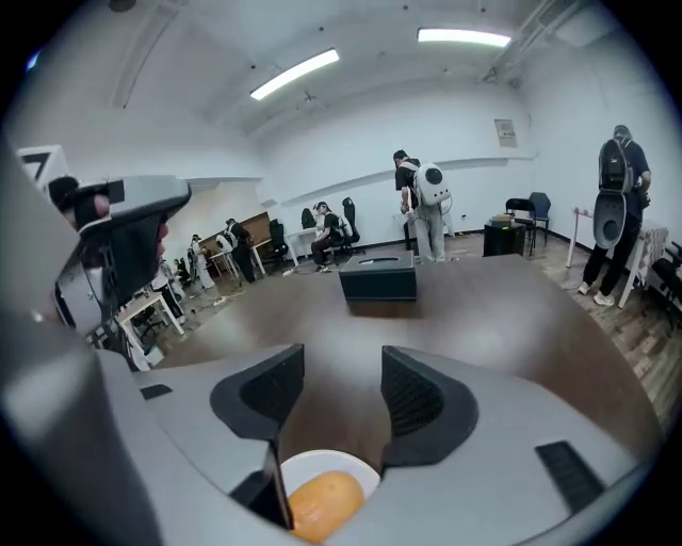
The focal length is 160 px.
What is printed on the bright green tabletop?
The tabletop isn't bright green; it is dark brown, and no print is visible on it.
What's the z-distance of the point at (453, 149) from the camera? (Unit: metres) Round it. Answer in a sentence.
The point at (453, 149) sits 2.4 m from the camera.
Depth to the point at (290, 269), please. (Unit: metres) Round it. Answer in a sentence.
The range from the camera to the point at (290, 269) is 3.7 m.
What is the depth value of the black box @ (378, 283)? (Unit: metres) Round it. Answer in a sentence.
The camera sees the black box @ (378, 283) at a depth of 0.4 m.
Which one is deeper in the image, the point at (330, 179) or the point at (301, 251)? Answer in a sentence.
For the point at (301, 251) versus the point at (330, 179), the deeper object is the point at (301, 251).
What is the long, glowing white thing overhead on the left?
A ceiling light
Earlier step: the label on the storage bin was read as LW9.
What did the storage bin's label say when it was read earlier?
The storage bin's label said LW9.
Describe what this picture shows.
A fisheye view past gripper jaws shows a round table in a white-walled room where several people with backpacks are working at other tables.
